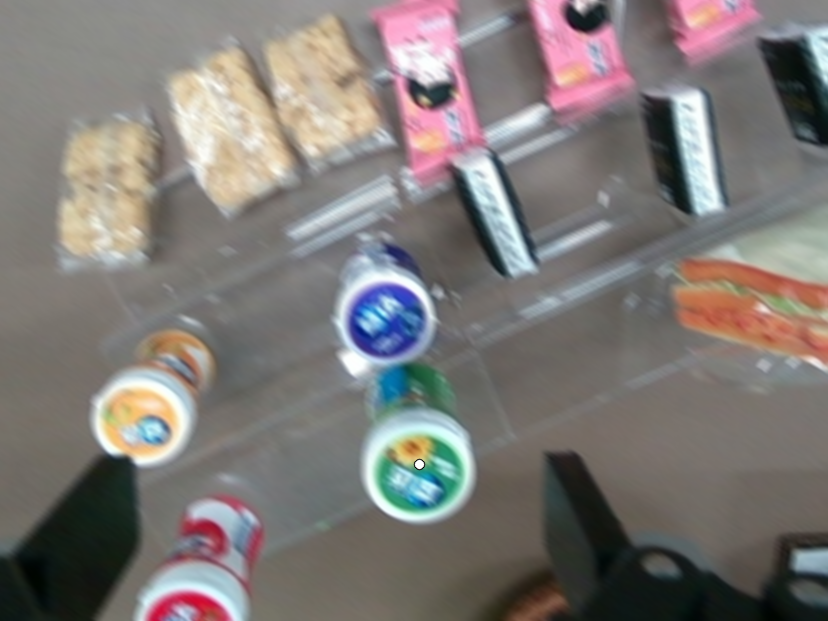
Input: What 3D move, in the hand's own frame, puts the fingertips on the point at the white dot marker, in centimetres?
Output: Right by 2.3 cm / down by 9.1 cm / forward by 17.8 cm.
